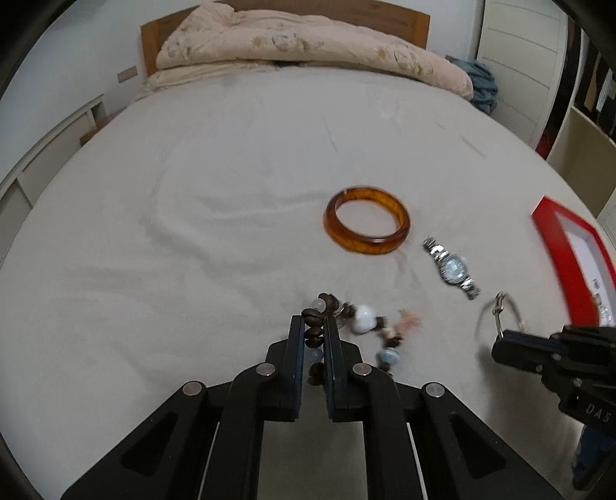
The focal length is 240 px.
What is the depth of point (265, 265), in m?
0.172
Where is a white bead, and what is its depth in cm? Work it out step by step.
Position in the image: (364, 320)
Edge pixels: (361, 333), (369, 306)
Span in pixels = sqrt((369 - 361)**2 + (333 - 306)**2) = 28 px
Physical span ~ 1.8 cm
Depth = focal length * physical span / span in pixels = 240 * 1.8 / 28 = 15.4 cm
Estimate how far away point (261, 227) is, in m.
0.194
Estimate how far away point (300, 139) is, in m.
0.299
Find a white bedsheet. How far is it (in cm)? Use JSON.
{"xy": [172, 252], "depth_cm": 17.6}
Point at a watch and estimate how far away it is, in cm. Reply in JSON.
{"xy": [454, 269], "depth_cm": 17.4}
